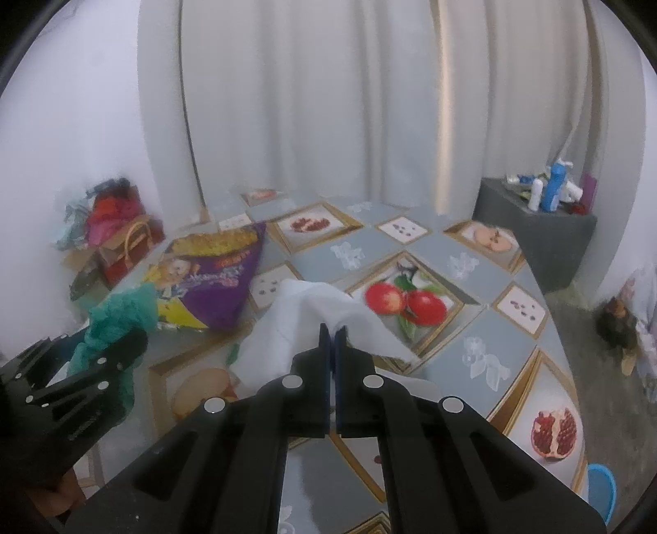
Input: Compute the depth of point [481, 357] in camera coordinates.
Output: 18.4 cm
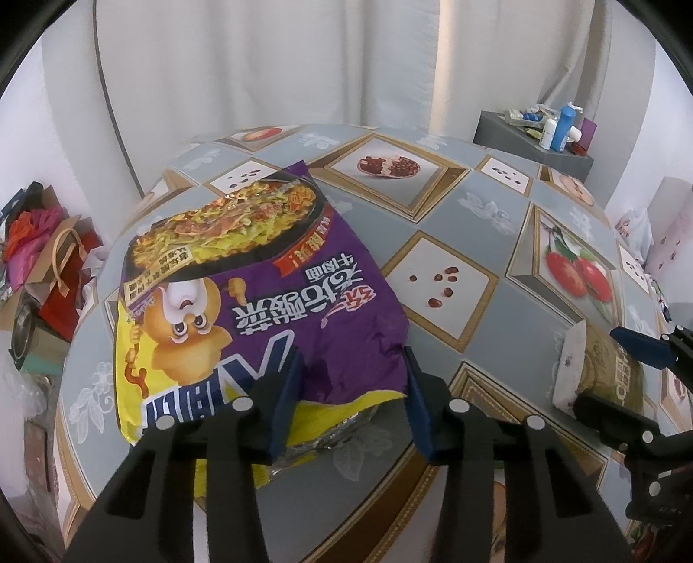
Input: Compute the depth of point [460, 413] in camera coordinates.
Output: 7.2 cm
